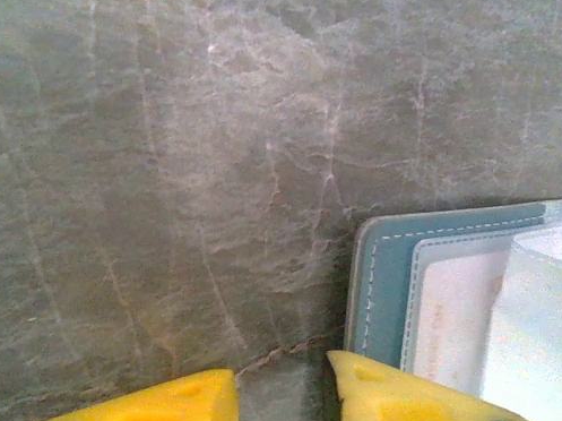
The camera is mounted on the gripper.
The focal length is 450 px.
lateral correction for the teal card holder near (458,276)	Right.
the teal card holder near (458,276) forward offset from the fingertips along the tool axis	2.2 centimeters.
